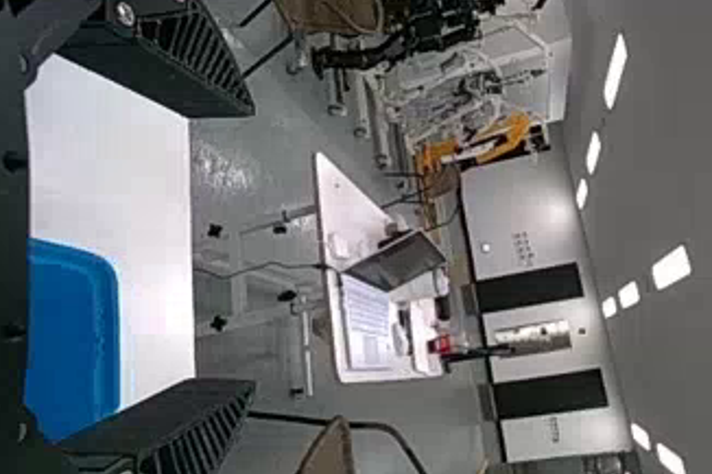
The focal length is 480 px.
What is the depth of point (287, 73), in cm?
290.9
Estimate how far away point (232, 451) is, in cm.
173.9
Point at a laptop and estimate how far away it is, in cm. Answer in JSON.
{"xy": [411, 256], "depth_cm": 133.8}
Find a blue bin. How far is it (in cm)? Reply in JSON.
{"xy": [73, 352], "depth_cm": 35.5}
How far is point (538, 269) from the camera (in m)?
9.276
